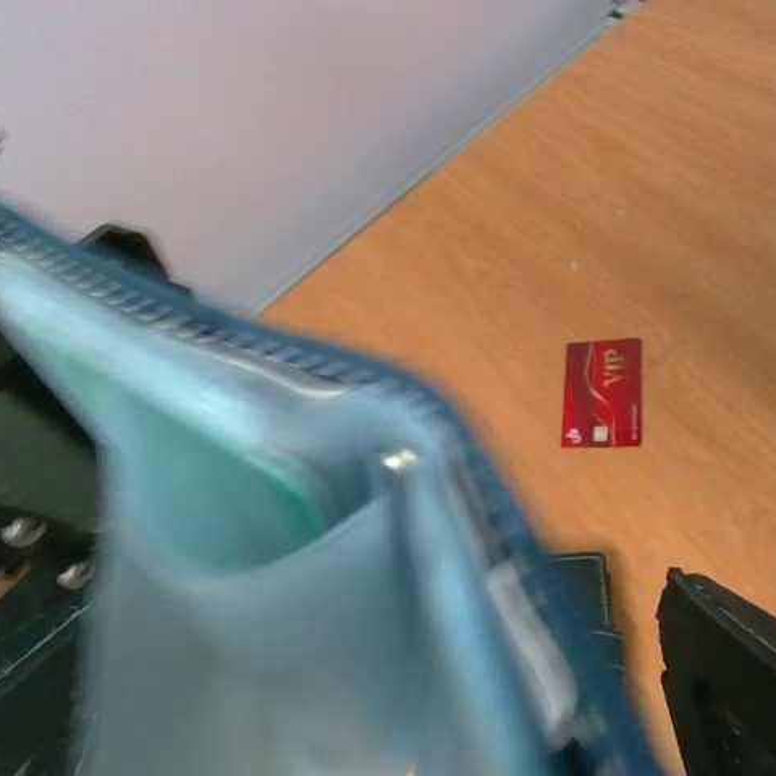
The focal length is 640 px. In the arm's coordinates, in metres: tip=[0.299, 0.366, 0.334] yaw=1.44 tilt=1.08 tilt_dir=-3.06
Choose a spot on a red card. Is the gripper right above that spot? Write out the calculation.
Red card: at (605, 371)
Where the gripper would land: (629, 747)
Offset right in the picture ≈ 0.028 m (as if seen from straight overhead; perspective puts the point's pixel left of the landing spot)
Offset up in the picture ≈ 0.235 m
Picture right, in the arm's axes = (cos(yaw), sin(yaw)) = (cos(1.44), sin(1.44)) = (0.130, 0.991)
Picture up, in the arm's axes = (-sin(yaw), cos(yaw)) = (-0.991, 0.130)
Move = offset right × picture right + offset up × picture up = 0.028 × (0.130, 0.991) + 0.235 × (-0.991, 0.130) = (-0.229, 0.058) m
Target = tip + move = (0.299, 0.366) + (-0.229, 0.058) = (0.070, 0.424) m
Distance to move = √((-0.229)² + 0.058²) = 0.236 m
Lined up (within 0.02 m)? 0.236 ≥ 0.02, so no
